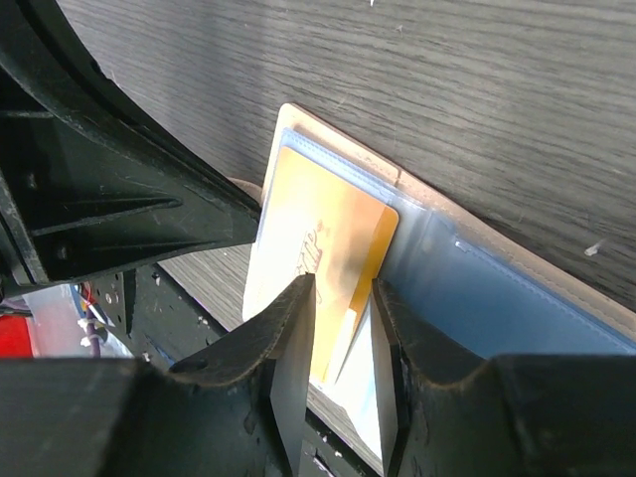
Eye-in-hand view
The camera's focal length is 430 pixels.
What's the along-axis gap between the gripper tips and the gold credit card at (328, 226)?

0.8 inches

